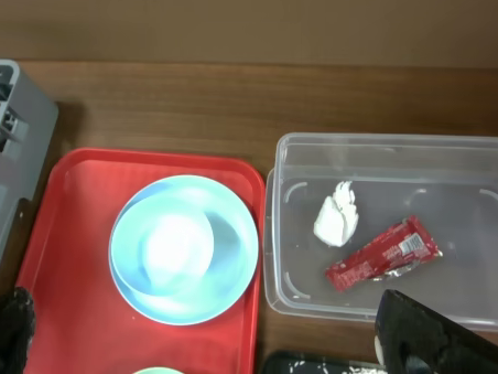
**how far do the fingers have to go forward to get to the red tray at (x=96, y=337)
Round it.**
23cm.

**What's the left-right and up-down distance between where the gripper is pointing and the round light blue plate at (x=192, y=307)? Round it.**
Left by 2cm; down by 25cm.

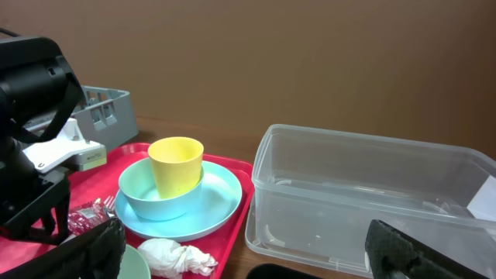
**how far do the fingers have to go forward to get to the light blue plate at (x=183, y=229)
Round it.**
18cm.

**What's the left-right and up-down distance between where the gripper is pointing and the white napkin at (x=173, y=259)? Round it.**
Left by 8cm; down by 15cm.

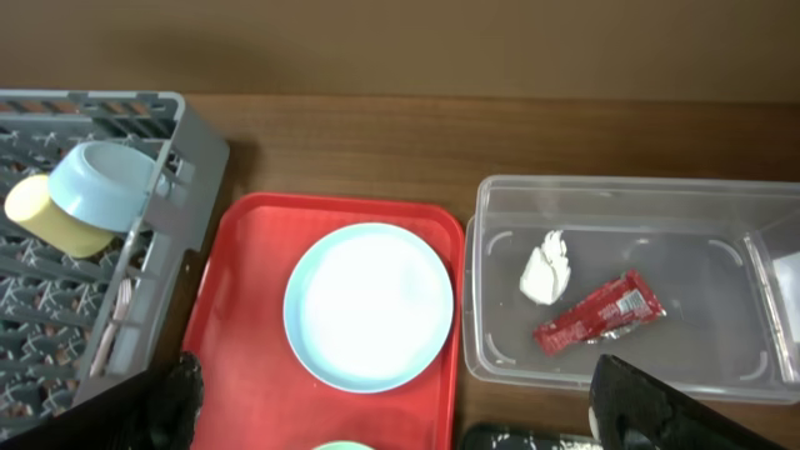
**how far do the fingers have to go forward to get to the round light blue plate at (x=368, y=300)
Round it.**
31cm.

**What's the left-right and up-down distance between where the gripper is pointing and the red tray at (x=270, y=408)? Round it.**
Left by 13cm; down by 28cm.

